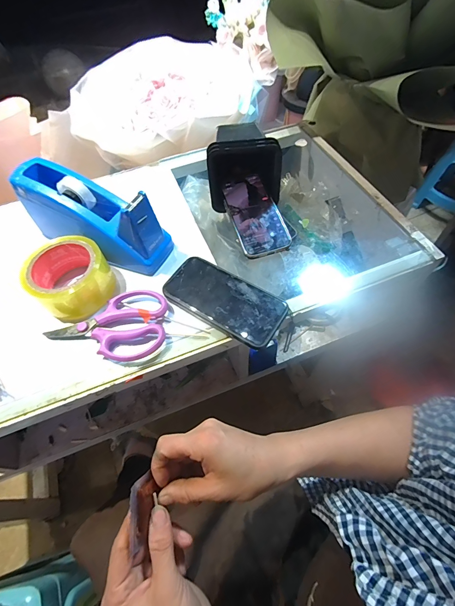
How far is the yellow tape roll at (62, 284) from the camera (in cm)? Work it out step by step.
Opposite edges: (41, 245), (98, 311)
True span across the view ≈ 11.7 cm
Span in pixels = √((98 - 41)² + (311 - 245)²) = 87 px
Focal length ≈ 300 px
Depth = focal length · true span / span in pixels = 300 · 11.7 / 87 = 40.3 cm
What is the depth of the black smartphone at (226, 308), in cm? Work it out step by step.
Opposite edges: (174, 273), (278, 330)
True span across the view ≈ 15.5 cm
Span in pixels = √((278 - 174)² + (330 - 273)²) = 119 px
Depth = focal length · true span / span in pixels = 300 · 15.5 / 119 = 39.1 cm
